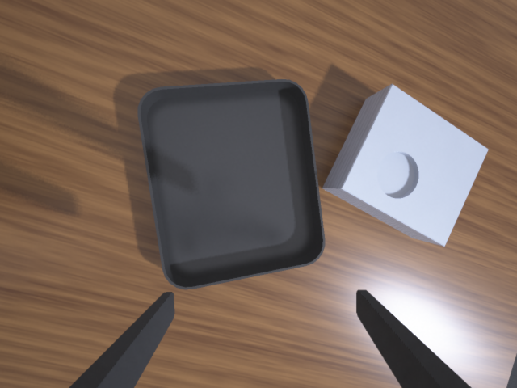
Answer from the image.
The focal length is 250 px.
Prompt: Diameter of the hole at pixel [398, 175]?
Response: 32 mm.

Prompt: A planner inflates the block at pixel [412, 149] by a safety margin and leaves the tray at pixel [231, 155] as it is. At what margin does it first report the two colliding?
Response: 10 mm.

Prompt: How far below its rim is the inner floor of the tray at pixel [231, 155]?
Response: 15 mm.

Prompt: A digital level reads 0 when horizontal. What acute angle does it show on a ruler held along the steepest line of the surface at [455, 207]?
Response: 0°.

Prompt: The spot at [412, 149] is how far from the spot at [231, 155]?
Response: 126 mm.

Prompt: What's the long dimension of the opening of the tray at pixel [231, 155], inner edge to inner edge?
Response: 126 mm.

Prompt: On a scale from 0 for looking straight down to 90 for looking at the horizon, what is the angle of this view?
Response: 10°.

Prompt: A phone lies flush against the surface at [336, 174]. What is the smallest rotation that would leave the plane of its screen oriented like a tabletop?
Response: 90°.

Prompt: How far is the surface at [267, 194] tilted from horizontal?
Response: 0°.

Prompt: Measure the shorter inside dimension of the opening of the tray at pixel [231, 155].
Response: 107 mm.

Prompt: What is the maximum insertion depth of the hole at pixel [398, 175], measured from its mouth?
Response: 4 mm.

